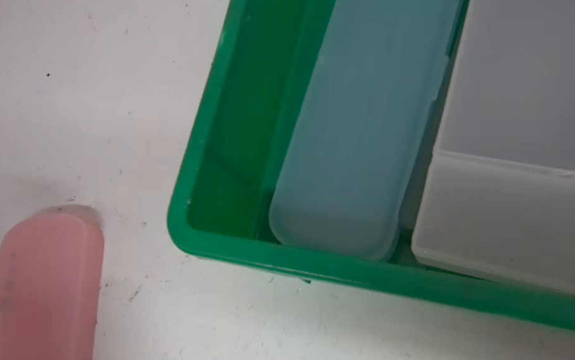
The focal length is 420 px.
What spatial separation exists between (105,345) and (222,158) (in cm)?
14.2

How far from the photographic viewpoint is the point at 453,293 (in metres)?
0.156

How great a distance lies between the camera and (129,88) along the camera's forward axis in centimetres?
35.2

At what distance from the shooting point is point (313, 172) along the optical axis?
24.6 cm

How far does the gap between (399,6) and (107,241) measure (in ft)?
0.783

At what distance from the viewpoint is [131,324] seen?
0.278 meters

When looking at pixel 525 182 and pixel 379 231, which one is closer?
pixel 525 182

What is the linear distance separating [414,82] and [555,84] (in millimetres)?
78

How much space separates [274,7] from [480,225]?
0.182 meters

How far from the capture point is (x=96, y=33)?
387 millimetres

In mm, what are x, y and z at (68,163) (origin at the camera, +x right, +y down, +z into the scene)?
(-160, -7, 347)

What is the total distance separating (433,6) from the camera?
256 millimetres

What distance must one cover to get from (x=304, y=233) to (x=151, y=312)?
0.385 feet

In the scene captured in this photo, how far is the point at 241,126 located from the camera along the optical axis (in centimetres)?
25.6

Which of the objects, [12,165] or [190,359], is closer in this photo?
[190,359]

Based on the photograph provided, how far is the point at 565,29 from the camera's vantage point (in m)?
0.190

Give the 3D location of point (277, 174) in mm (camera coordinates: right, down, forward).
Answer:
(-5, -2, 275)

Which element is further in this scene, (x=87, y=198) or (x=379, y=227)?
(x=87, y=198)

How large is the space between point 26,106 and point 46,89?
2.1 centimetres

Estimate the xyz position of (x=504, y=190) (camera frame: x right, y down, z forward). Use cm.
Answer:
(9.4, 0.4, 17.3)

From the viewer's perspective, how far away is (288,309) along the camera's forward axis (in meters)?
0.243

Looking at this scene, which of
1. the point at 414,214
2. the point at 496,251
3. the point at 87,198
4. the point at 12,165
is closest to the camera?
the point at 496,251

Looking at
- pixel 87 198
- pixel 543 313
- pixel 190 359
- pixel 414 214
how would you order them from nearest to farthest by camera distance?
pixel 543 313
pixel 414 214
pixel 190 359
pixel 87 198
